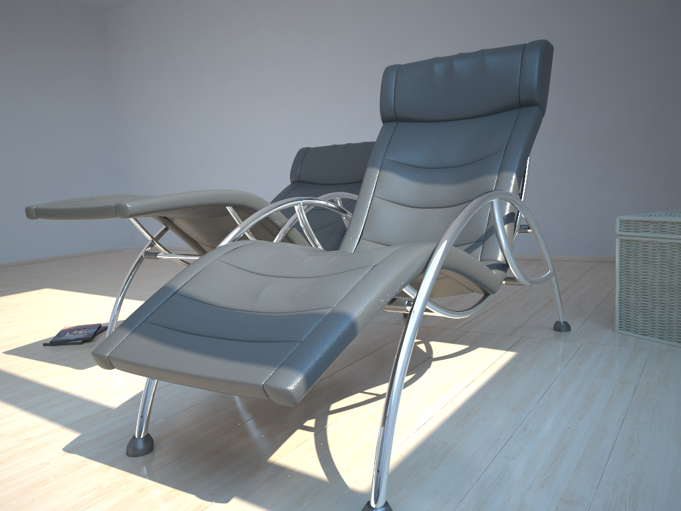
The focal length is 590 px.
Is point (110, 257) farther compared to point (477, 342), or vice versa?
point (110, 257)

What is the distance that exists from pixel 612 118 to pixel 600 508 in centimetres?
378

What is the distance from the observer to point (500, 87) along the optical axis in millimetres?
2408

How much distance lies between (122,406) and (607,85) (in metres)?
4.01

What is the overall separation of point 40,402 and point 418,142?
5.88 ft

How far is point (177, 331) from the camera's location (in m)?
1.44

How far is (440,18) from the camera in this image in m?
4.98

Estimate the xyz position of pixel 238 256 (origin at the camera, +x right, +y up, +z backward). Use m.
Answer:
(-0.30, 0.00, -1.72)

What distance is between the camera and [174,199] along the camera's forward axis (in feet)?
6.82

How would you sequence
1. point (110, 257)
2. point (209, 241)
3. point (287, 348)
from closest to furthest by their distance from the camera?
point (287, 348) < point (209, 241) < point (110, 257)

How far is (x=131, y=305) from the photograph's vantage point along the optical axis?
3814mm

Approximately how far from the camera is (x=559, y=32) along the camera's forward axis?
4490 mm

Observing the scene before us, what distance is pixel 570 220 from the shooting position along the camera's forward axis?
463 centimetres

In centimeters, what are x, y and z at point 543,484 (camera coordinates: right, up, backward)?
(47, -53, -137)

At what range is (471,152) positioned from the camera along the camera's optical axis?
7.82 feet

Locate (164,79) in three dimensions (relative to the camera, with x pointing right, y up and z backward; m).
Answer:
(-2.04, 2.04, -6.85)

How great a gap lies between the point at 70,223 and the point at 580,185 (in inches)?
219

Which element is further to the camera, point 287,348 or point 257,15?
point 257,15

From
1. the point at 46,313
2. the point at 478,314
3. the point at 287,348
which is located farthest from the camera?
the point at 46,313

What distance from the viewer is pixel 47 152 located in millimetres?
6661

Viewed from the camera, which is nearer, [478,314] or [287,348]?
[287,348]

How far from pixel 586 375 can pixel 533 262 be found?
108 inches

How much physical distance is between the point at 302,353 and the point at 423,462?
0.55 metres
